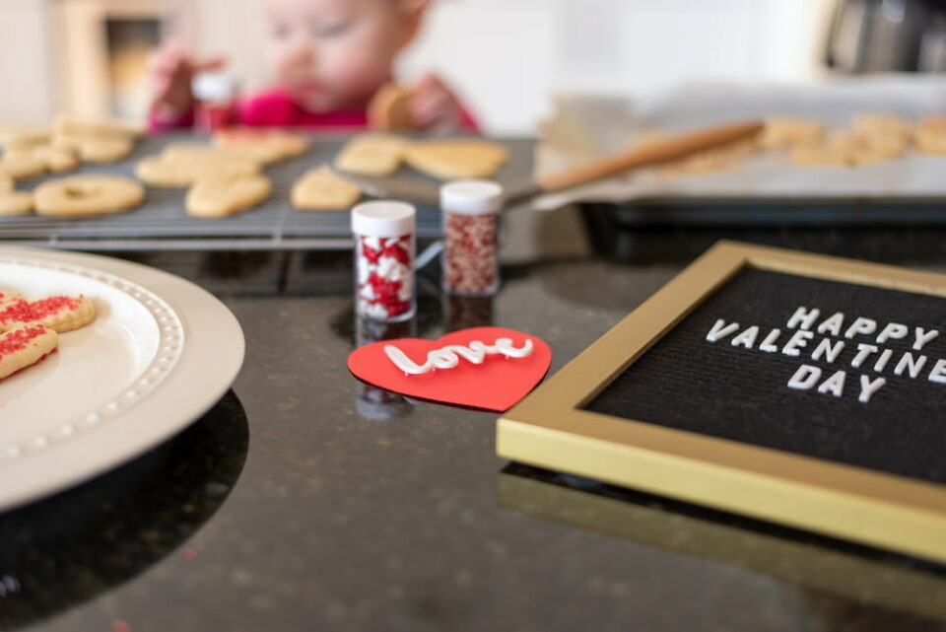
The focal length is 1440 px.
The sprinkle bottle at <384, 260>, length end to end? Roughly is fine. 66 mm
Looking at this picture, how long is the red heart cutout? Roughly is fine. 99 mm
Width across the sprinkle bottle at <384, 260>, please. Roughly is fine. 32 mm
